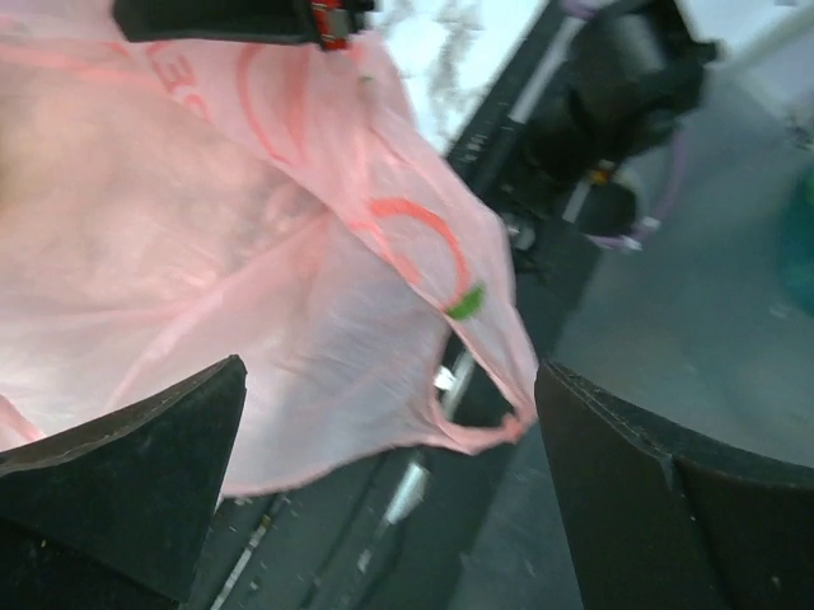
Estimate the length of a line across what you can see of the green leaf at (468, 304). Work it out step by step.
True size ≈ 2.1 cm
Opposite edges: (454, 318), (484, 291)
Size in pixels = √((484 − 454)² + (318 − 291)²) = 40 px
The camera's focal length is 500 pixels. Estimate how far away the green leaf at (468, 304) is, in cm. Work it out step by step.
Distance = focal length × true size / size in pixels = 500 × 2.1 / 40 = 26.2 cm
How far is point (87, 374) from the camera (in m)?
0.269
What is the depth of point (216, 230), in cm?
31.2
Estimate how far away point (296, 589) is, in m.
0.282
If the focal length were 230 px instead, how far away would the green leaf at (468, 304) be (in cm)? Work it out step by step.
Distance = focal length × true size / size in pixels = 230 × 2.1 / 40 = 12.1 cm
